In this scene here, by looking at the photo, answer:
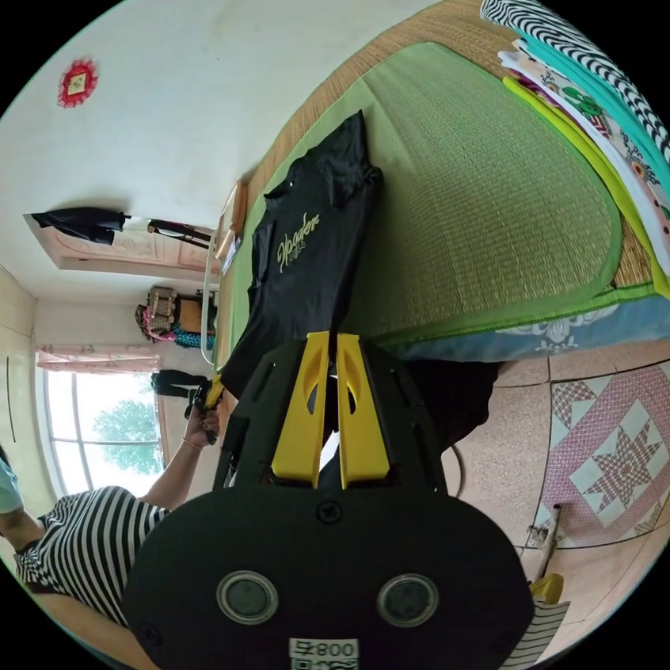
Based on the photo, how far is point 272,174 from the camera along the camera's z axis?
98.9 cm

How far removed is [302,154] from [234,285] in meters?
0.854

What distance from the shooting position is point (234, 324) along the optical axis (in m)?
1.223

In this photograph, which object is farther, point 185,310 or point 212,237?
point 185,310

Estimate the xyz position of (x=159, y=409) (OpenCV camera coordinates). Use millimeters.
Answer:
(-3270, 1352, 3204)

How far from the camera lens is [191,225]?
1654mm

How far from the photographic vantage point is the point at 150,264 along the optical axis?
2.347m

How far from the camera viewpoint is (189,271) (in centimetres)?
279.3

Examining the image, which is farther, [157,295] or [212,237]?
[157,295]

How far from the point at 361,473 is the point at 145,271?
11.892 ft

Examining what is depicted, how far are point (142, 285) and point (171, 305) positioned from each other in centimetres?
61.7

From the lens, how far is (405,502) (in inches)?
1.78

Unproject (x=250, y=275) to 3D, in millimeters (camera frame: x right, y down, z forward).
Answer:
(-426, -306, 1055)

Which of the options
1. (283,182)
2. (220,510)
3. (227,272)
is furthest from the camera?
(227,272)

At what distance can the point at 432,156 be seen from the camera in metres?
0.322

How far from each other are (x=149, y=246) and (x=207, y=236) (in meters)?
1.017

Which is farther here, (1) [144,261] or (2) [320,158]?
(1) [144,261]

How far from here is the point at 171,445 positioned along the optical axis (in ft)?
10.432

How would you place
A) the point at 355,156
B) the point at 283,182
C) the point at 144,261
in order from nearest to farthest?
the point at 355,156 → the point at 283,182 → the point at 144,261

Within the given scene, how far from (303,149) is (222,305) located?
3.933 ft

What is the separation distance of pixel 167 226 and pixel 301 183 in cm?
170.4

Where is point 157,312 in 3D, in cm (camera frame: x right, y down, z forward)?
(-267.2, -36.4, 269.0)

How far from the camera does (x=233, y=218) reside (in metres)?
1.228
